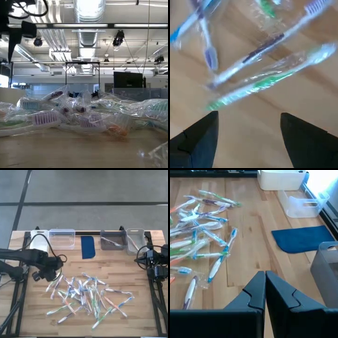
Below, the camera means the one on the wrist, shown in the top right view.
**How far forward until the jaws are level with the green-handled toothbrush located at <271, 80>? Roughly is fine. Reply in plain English.**
Still 116mm.

**The gripper must shift which way to line up with the green-handled toothbrush located at <271, 80>, left or right? Reply in plain English.**
Hmm, right.

